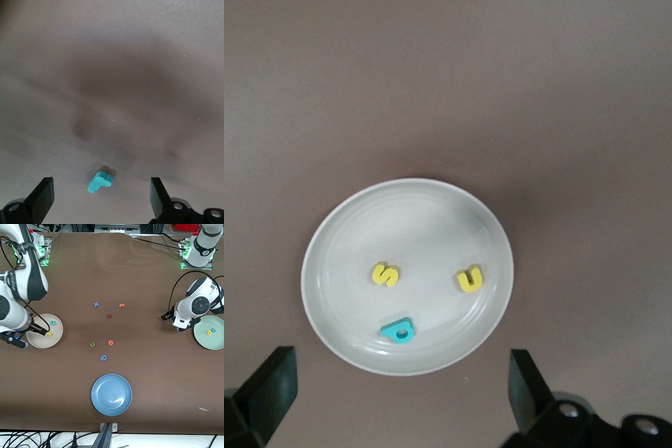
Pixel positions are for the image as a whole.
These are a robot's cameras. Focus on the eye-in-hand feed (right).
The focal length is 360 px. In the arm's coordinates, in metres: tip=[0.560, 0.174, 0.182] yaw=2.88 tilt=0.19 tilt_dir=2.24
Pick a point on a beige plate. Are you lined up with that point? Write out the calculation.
Beige plate: pixel (408, 276)
Going straight down, the gripper lands at: (386, 244)
Gap right in the image ≈ 0.021 m
Gap up in the image ≈ -0.035 m
Image right, in the arm's axes = (cos(yaw), sin(yaw)) = (cos(2.88), sin(2.88)) = (-0.966, 0.259)
Image up, in the arm's axes = (-sin(yaw), cos(yaw)) = (-0.259, -0.966)
Move = gap right · image right + gap up · image up = 0.021 · (-0.966, 0.259) + (-0.035) · (-0.259, -0.966) = (-0.011, 0.039) m
New position = tip + move = (0.560, 0.174) + (-0.011, 0.039) = (0.549, 0.213) m
Length of the move = √((-0.011)² + 0.039²) = 0.041 m
Lined up (within 0.02 m)? 0.041 ≥ 0.02, so no
